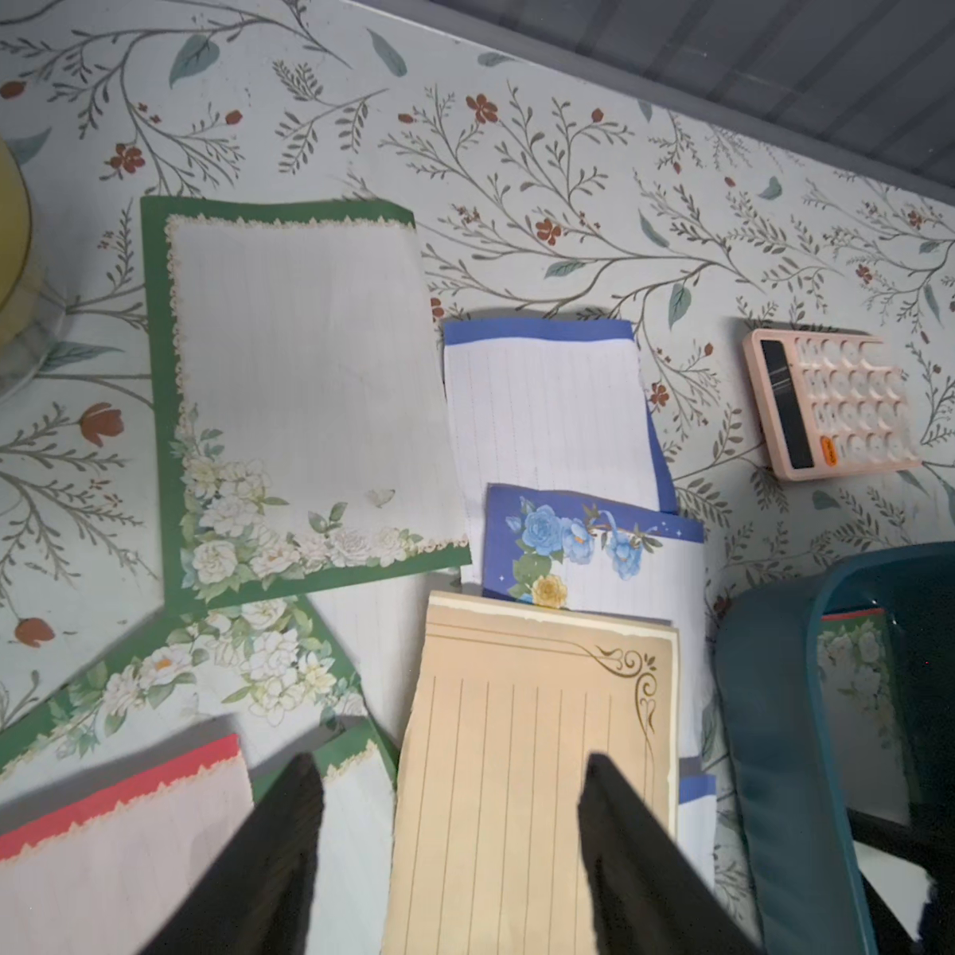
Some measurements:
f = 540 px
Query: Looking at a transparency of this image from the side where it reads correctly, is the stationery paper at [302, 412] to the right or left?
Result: left
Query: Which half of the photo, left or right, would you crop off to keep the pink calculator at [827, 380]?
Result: left
